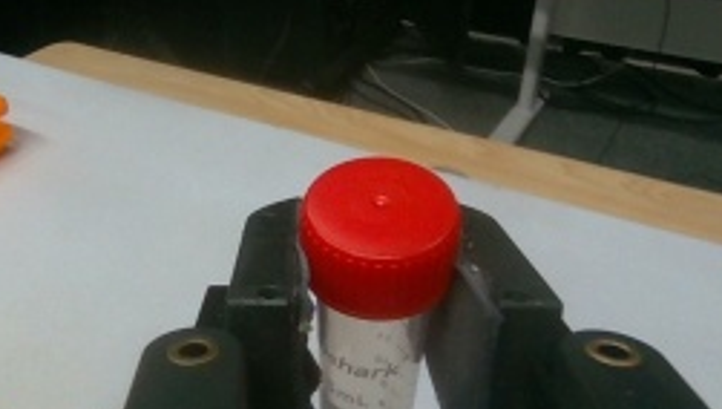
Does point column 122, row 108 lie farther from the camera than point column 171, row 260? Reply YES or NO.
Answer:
YES.
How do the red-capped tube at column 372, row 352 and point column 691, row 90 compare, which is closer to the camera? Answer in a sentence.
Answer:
The red-capped tube at column 372, row 352 is nearer.
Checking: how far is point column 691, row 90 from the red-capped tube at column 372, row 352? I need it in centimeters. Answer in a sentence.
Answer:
I get 220 cm.
